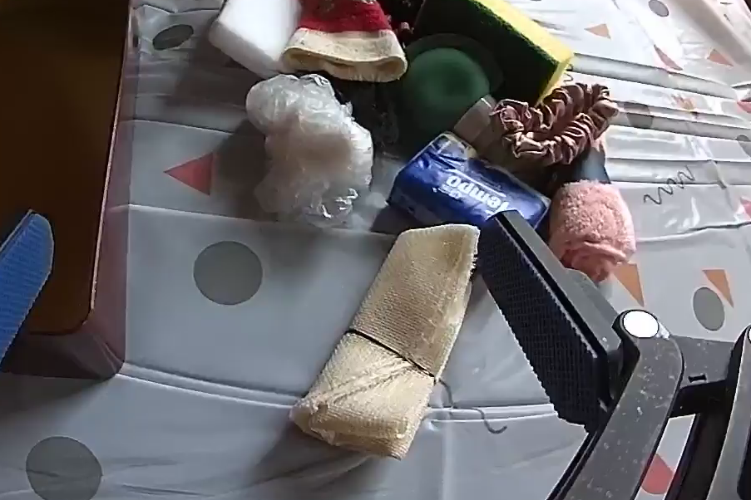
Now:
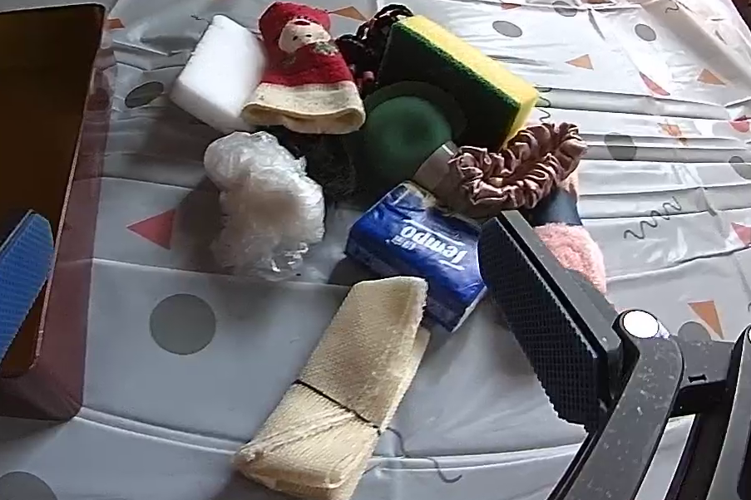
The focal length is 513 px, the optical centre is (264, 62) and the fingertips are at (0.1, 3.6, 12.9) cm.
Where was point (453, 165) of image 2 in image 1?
[495, 117]
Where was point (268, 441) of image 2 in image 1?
[329, 392]
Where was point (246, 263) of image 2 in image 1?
[294, 209]
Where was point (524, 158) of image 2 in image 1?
[560, 115]
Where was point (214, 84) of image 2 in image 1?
[254, 26]
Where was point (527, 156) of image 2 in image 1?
[563, 113]
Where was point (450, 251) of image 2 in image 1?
[494, 201]
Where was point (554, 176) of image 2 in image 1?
[589, 134]
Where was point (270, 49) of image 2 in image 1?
out of view
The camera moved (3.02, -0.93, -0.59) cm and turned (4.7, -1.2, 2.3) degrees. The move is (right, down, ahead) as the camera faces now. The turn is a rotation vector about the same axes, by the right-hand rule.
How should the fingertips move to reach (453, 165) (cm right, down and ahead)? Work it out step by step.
Match in image 1: (495, 117)
Lens distortion: too large to triangulate
Depth by eye ≈ 24.5 cm
Right of the camera ≈ 9.7 cm
Down from the camera ≈ 5.3 cm
Offset = (right, down, depth) − fingertips = (9.7, 5.3, 24.5) − (0.1, 3.6, 12.9) = (9.6, 1.7, 11.6) cm
Would closing now pinch that exact spot? no
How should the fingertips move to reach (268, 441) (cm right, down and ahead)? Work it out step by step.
Match in image 1: (329, 392)
Lens distortion: too large to triangulate
Depth by eye ≈ 14.8 cm
Right of the camera ≈ 0.1 cm
Down from the camera ≈ 13.8 cm
Offset = (right, down, depth) − fingertips = (0.1, 13.8, 14.8) − (0.1, 3.6, 12.9) = (0.0, 10.2, 1.9) cm
Would closing now pinch that exact spot? no
